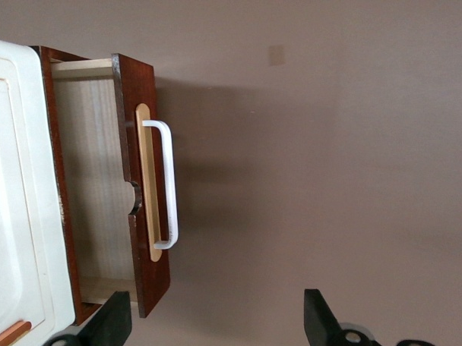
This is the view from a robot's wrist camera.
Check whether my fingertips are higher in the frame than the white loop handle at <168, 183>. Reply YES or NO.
NO.
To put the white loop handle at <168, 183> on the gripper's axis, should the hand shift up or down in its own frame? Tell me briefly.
Move the gripper up.
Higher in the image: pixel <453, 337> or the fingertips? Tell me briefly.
The fingertips are higher in the image.
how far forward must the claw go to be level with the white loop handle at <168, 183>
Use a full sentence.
Ignoring sideways offset, the white loop handle at <168, 183> is ahead of the fingertips along the gripper's pointing direction by 20.5 cm.
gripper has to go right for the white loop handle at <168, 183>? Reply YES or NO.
NO
